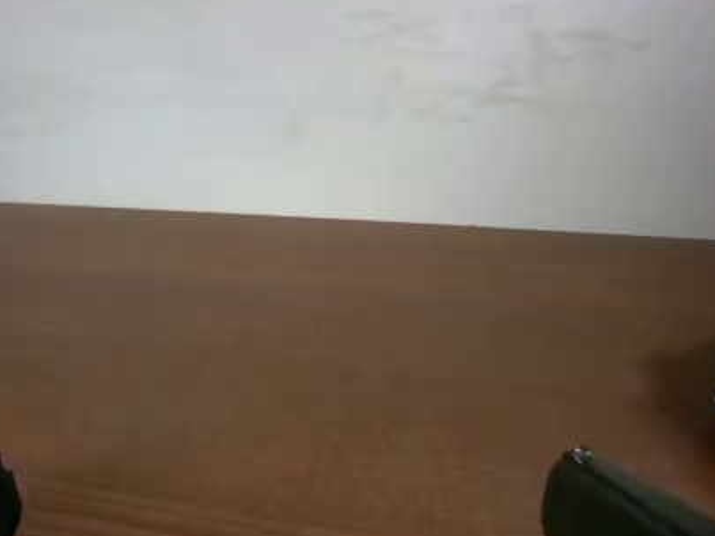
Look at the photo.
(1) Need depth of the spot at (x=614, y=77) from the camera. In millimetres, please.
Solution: From the lens, the spot at (x=614, y=77) is about 558mm away.
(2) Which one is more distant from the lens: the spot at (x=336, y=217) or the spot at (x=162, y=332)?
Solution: Between the spot at (x=336, y=217) and the spot at (x=162, y=332), the object deeper in the scene is the spot at (x=336, y=217).
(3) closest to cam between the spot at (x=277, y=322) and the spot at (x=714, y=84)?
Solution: Looking at the spot at (x=277, y=322) and the spot at (x=714, y=84), what sits nearer the lens is the spot at (x=277, y=322).
